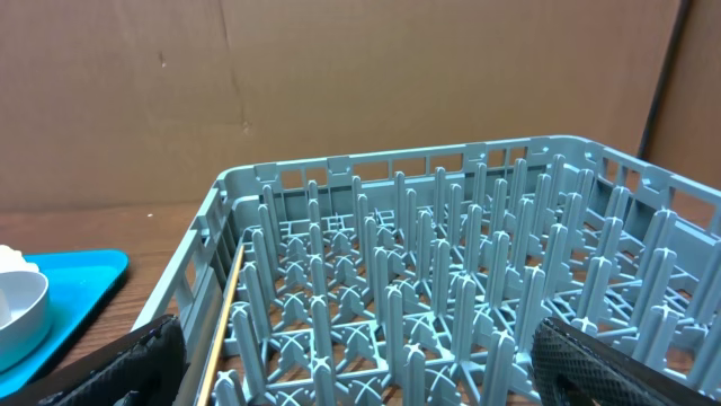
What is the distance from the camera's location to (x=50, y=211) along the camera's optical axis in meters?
0.631

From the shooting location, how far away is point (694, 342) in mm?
278

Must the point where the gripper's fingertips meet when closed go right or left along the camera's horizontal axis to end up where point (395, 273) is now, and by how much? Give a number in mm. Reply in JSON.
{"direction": "right", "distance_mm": 43}

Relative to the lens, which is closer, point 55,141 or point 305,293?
point 305,293

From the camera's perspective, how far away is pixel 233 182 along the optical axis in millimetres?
418

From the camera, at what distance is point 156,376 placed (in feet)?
0.272

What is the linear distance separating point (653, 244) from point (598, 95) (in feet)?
1.187

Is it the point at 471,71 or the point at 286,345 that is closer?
the point at 286,345

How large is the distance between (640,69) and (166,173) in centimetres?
77.9

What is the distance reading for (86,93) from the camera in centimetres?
55.0

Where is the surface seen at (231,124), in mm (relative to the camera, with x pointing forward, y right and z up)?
(580, -200, 122)

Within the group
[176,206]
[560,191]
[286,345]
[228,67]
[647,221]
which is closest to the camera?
[286,345]

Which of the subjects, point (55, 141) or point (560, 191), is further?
point (55, 141)

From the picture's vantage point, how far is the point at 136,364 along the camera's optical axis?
0.248ft

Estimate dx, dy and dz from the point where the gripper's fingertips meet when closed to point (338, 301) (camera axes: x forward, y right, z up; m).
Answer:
(0.265, -0.018, -0.064)

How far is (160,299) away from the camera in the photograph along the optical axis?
23.9 centimetres

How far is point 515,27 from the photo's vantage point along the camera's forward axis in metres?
0.532

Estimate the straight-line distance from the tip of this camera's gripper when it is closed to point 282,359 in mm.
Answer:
230

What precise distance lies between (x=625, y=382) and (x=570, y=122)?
2.084 ft

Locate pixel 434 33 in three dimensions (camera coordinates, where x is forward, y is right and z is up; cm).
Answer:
(53.2, 11.2, 24.6)

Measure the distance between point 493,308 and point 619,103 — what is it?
1.529 ft

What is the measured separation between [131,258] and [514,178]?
1.628 ft

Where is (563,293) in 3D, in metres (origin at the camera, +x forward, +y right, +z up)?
(0.340, 0.193, -0.086)

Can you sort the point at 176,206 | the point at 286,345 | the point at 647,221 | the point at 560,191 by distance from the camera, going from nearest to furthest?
1. the point at 286,345
2. the point at 647,221
3. the point at 560,191
4. the point at 176,206

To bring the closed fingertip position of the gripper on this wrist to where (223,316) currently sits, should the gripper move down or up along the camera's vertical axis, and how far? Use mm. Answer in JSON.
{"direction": "down", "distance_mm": 66}

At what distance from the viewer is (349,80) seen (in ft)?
1.828

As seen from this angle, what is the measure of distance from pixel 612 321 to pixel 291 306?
275 mm
